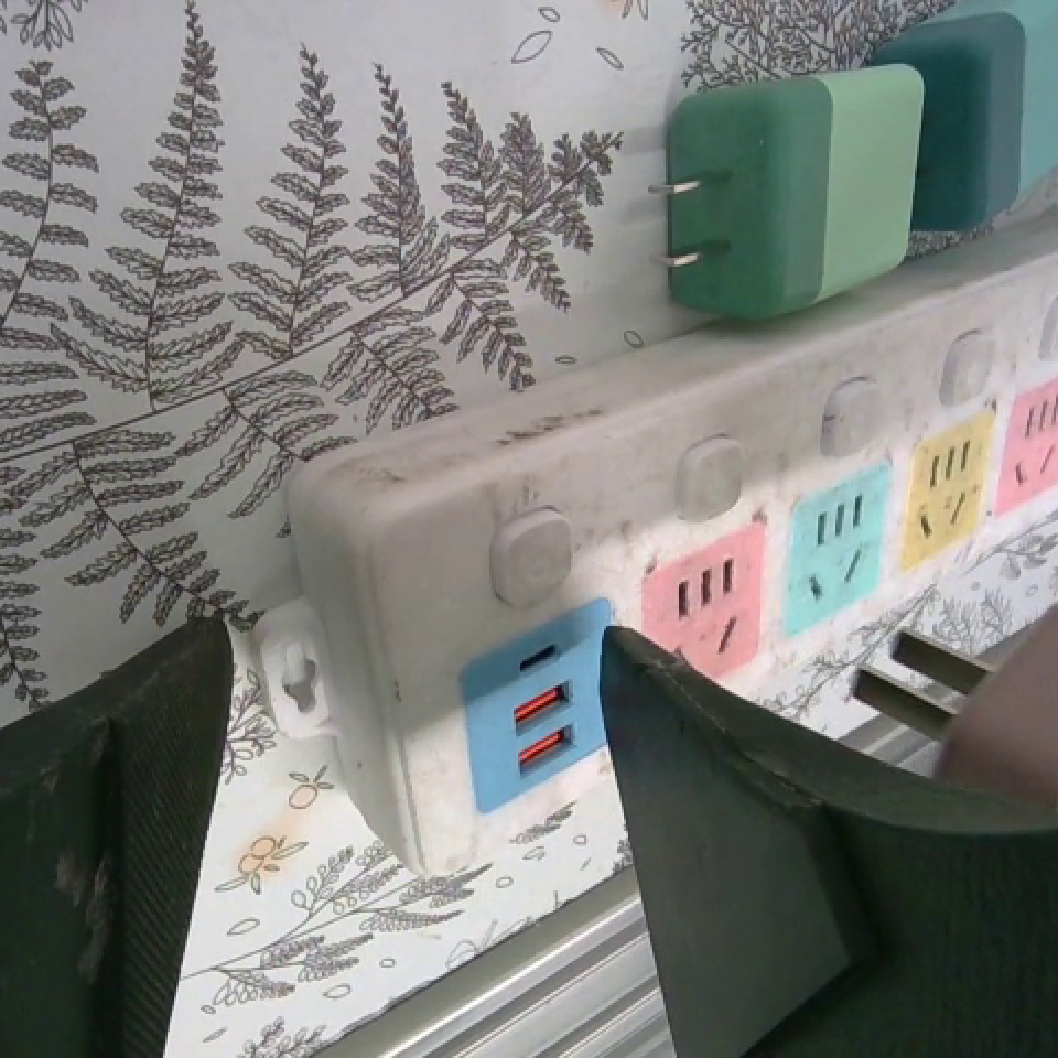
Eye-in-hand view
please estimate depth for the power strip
163 millimeters.

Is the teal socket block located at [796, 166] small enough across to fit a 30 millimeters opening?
No.

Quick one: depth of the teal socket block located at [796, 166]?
153 millimeters.

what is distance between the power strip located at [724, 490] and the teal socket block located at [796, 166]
59 millimeters.

